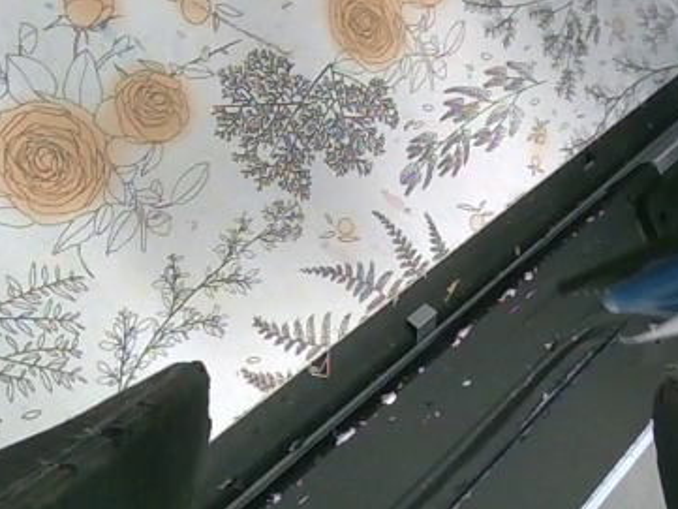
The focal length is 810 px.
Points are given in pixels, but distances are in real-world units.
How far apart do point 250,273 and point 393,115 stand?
0.098m

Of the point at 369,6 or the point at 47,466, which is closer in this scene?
the point at 47,466

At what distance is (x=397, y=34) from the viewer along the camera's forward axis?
36.1 centimetres

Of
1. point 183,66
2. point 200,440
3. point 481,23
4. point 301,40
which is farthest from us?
point 481,23

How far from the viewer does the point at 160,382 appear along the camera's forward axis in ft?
0.432

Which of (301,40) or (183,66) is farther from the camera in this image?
(301,40)

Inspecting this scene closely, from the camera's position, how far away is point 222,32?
0.317 meters

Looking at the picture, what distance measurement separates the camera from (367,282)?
0.345 meters

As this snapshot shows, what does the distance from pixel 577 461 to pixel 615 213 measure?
135 millimetres

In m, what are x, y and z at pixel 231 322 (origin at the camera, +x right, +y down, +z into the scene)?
(-0.039, 0.026, 0.311)

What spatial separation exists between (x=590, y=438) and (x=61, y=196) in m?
0.279

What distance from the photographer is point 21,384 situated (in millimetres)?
272

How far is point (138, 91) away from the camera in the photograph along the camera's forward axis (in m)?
0.298

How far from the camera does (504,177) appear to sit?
390 millimetres

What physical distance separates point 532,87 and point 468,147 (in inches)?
2.22

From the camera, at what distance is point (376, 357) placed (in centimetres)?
34.7

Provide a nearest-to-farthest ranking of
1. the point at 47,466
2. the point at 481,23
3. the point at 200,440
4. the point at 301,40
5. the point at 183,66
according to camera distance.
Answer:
the point at 47,466
the point at 200,440
the point at 183,66
the point at 301,40
the point at 481,23

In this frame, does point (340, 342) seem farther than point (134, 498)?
Yes

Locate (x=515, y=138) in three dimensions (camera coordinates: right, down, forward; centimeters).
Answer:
(8.8, -5.8, 39.6)

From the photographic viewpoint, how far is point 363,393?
34.1cm

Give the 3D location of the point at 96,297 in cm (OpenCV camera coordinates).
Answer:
(-8.1, 1.5, 28.6)

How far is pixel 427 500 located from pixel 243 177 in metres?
0.160

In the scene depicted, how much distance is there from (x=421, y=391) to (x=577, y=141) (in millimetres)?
165
